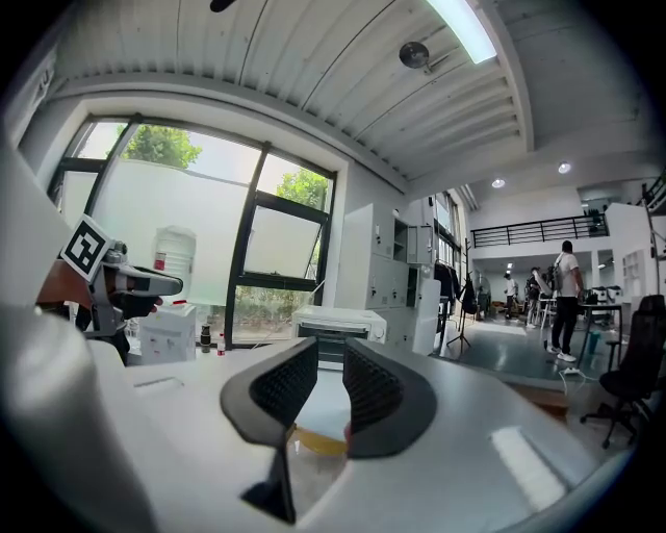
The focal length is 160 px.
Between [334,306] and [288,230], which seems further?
[288,230]

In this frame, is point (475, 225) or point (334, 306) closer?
point (334, 306)

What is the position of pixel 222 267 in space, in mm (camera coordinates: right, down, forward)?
(-968, 47, 1268)

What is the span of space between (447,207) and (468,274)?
344.7cm

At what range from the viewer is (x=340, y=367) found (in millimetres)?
638

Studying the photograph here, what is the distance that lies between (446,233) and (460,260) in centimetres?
153.4

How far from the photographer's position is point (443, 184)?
175.5 cm

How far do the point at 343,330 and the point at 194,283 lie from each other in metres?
1.345

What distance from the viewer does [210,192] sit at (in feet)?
3.972

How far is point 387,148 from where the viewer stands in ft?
5.482

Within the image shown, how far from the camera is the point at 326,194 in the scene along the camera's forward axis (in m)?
1.899

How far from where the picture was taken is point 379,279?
1253 millimetres

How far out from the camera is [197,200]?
114.7 cm

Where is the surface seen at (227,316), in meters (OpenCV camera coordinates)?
(-0.888, 0.480, 1.196)

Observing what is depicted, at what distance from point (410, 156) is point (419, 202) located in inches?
42.62

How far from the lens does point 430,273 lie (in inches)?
98.70

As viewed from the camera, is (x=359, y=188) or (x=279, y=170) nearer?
(x=279, y=170)
